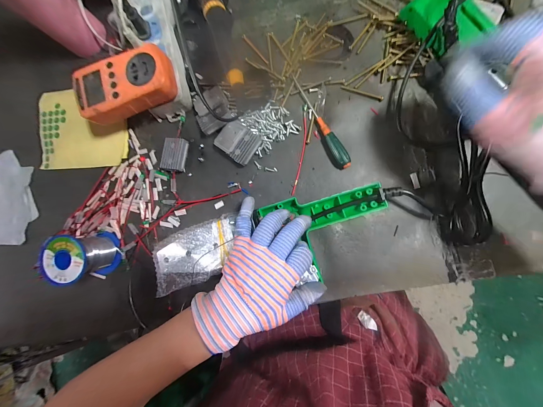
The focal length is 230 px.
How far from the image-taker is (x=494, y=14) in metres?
0.28

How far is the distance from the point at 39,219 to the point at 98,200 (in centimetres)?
15.0

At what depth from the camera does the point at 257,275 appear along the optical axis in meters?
0.24

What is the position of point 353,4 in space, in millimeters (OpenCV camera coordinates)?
(113, -275, 317)

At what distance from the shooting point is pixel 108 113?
0.30 m

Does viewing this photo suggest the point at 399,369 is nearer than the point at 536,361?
Yes

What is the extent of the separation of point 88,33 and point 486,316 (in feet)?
4.92

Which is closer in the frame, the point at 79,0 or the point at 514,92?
the point at 514,92

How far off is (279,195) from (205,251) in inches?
4.83

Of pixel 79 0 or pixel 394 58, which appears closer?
pixel 394 58

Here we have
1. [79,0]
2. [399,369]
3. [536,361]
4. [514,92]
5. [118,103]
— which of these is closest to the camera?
[514,92]

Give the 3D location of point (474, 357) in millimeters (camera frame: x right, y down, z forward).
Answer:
(844, 641, 957)

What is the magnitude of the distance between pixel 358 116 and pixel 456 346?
1173 mm

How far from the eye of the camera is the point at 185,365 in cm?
23.8

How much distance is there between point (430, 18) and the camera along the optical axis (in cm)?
26.9

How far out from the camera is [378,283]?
0.979ft

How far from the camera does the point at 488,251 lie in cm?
28.0

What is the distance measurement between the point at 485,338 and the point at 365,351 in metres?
1.11

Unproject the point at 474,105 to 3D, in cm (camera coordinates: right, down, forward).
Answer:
(16.4, -7.9, 18.6)

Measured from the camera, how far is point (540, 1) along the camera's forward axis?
0.28 m

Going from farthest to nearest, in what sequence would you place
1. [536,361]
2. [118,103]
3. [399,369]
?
[536,361], [118,103], [399,369]

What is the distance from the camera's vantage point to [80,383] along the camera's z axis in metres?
0.24

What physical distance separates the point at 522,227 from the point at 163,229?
1.539 feet
